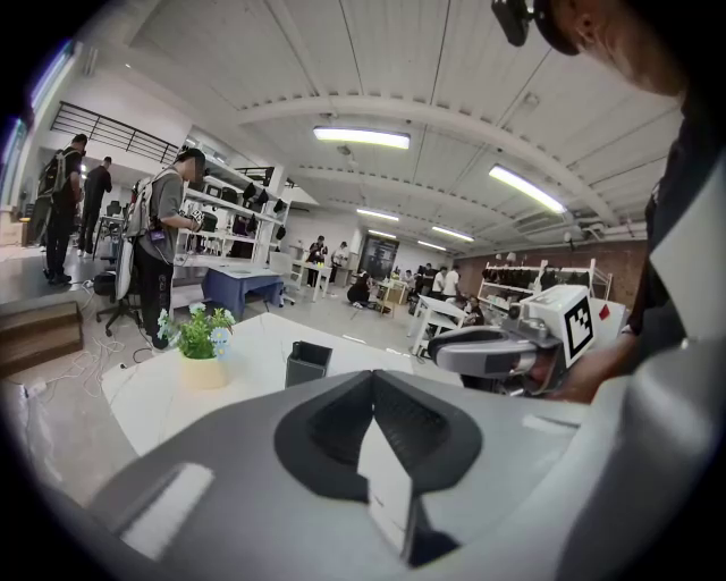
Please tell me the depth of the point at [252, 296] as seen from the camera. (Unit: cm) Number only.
194.5
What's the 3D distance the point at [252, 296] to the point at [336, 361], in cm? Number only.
194.1
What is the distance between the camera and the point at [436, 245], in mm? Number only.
4565
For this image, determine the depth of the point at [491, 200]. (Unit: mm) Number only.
2590
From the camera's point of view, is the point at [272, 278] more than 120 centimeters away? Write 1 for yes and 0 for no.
1
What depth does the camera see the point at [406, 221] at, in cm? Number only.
458.1
